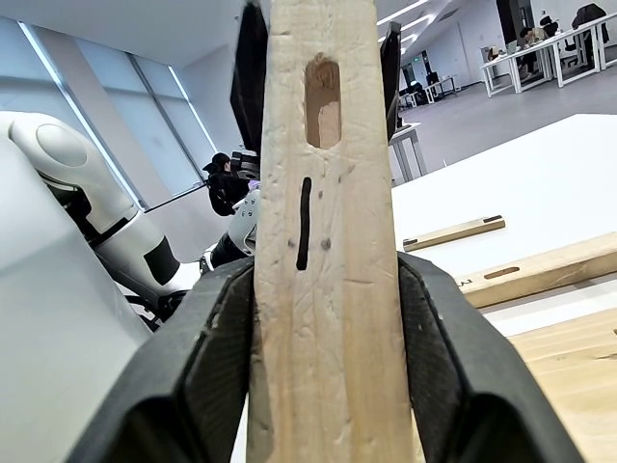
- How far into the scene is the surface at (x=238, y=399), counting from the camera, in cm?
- Its depth is about 6.9 cm.
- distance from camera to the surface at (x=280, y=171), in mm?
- 88 mm from the camera.
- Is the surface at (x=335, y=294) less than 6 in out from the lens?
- yep
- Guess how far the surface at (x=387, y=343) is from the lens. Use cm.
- I'd estimate 7.4 cm.
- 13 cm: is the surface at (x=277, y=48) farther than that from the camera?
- nope
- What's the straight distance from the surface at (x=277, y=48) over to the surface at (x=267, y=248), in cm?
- Just about 6.7 cm.
